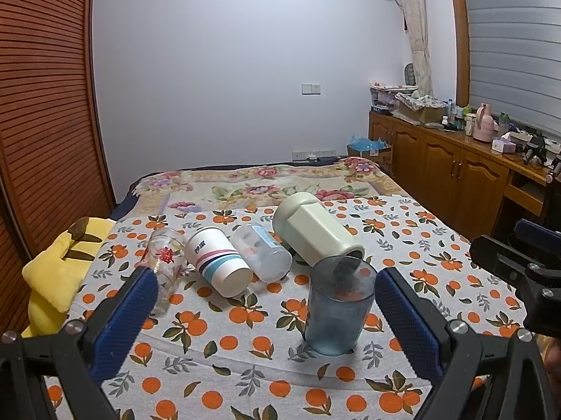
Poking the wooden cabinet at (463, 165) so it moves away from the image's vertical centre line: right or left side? left
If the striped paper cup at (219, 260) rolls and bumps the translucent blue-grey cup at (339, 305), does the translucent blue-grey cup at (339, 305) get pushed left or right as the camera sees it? right
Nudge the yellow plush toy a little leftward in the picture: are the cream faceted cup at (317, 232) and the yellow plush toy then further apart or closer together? further apart
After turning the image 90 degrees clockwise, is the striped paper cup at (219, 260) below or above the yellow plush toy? below
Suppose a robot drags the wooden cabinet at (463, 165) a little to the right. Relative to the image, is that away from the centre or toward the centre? away from the centre
